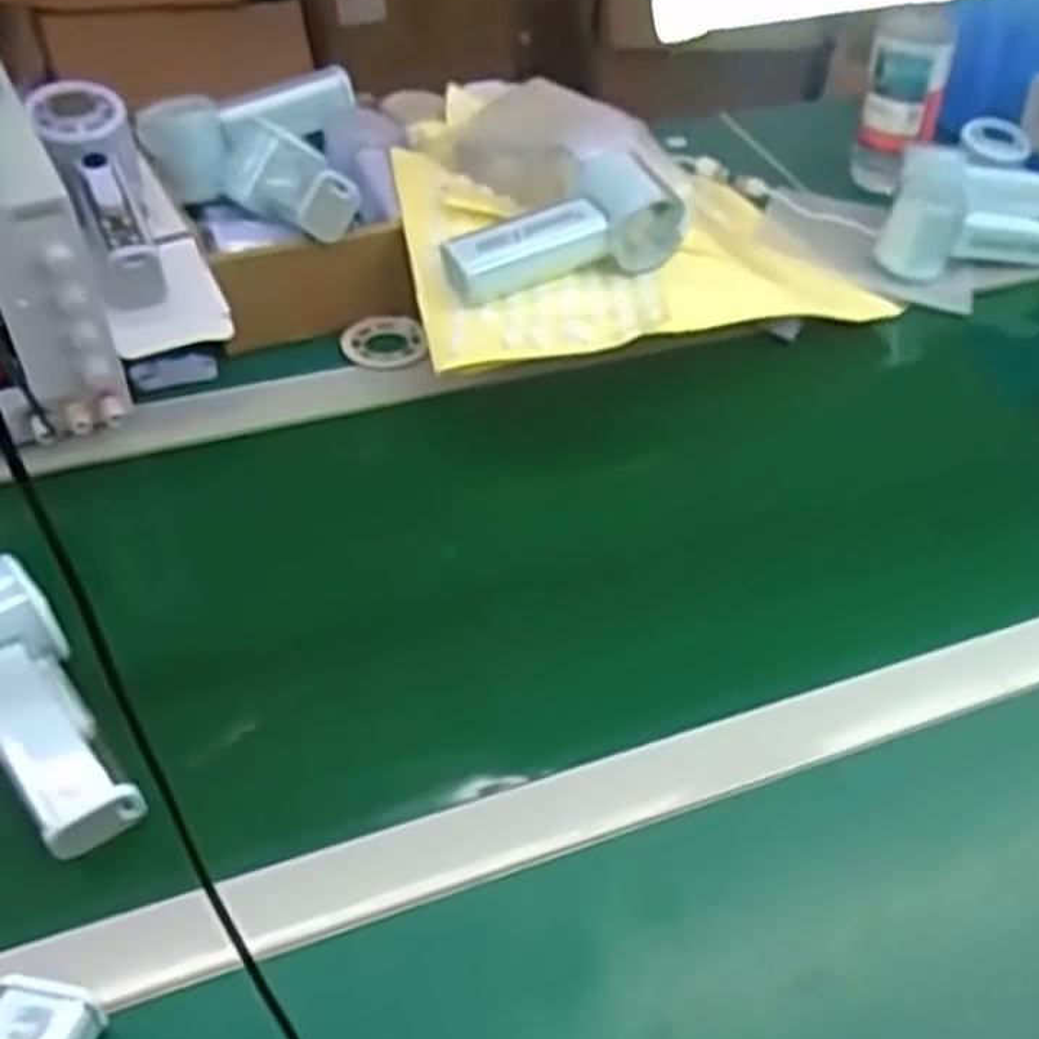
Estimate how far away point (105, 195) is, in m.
0.654
